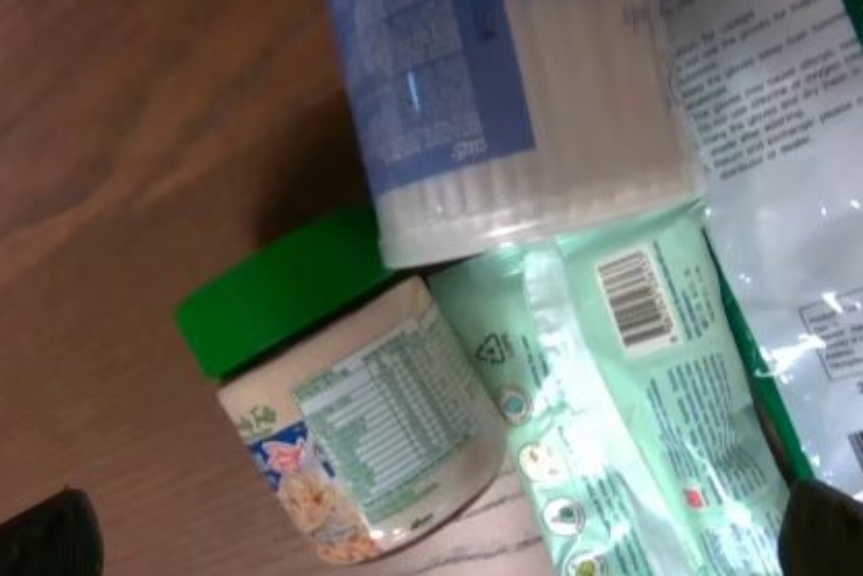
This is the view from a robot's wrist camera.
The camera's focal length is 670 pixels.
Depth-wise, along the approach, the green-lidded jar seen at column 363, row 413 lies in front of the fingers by 6.6 cm.
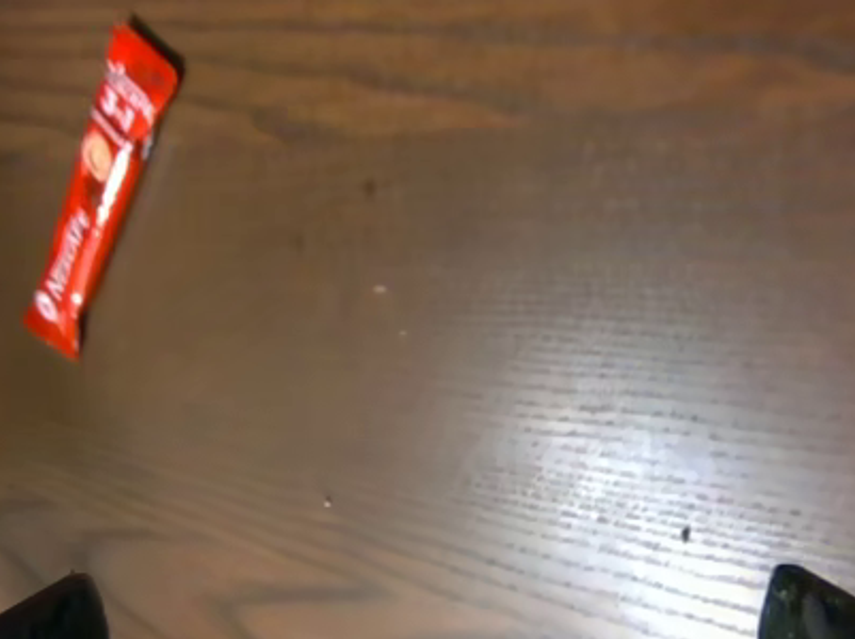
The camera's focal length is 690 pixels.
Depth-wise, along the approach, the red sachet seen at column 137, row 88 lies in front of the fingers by 21.3 cm.
